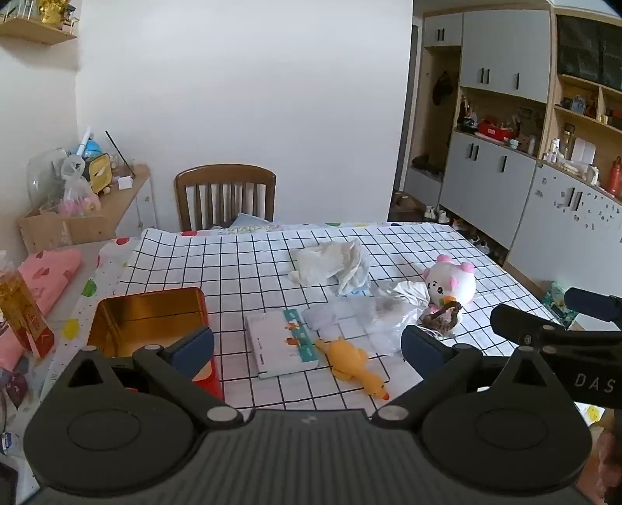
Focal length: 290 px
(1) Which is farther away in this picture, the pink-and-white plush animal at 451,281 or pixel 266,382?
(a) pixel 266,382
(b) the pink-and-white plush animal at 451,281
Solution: b
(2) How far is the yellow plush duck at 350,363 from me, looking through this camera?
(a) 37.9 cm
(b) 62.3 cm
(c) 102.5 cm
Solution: a
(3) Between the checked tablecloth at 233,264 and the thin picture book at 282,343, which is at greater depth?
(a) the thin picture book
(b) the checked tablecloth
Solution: b
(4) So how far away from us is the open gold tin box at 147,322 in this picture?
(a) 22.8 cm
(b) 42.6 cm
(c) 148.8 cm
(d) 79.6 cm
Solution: b
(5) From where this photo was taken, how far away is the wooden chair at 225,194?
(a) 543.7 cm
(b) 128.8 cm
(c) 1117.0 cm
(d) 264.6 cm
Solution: b
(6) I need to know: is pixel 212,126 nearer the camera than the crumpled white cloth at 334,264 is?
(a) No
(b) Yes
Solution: a
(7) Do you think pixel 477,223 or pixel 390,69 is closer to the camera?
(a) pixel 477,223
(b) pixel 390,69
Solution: b
